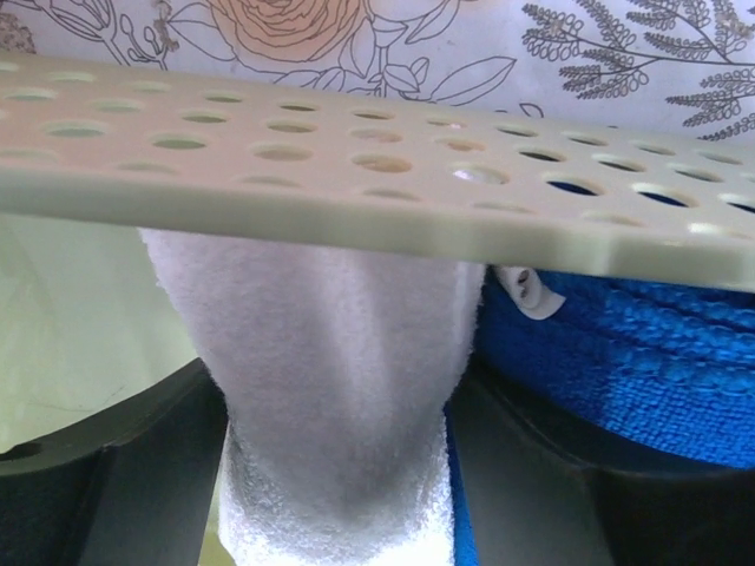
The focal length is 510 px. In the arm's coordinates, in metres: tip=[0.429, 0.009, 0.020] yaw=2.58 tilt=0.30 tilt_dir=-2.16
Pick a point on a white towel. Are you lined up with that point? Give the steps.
White towel: pixel (341, 474)
Where the gripper would land: (340, 354)
Offset right in the picture ≈ 0.001 m
Offset up in the picture ≈ -0.004 m
Picture right, in the arm's axes = (cos(yaw), sin(yaw)) = (cos(2.58), sin(2.58)) = (-0.846, 0.533)
Picture up, in the arm's axes = (-sin(yaw), cos(yaw)) = (-0.533, -0.846)
Move = offset right · picture right + offset up · picture up = 0.001 · (-0.846, 0.533) + (-0.004) · (-0.533, -0.846) = (0.001, 0.004) m
Target = tip + move = (0.429, 0.009) + (0.001, 0.004) = (0.430, 0.013) m
Distance to move = √(0.001² + 0.004²) = 0.004 m
Lined up (within 0.02 m)? 0.004 < 0.02, so yes
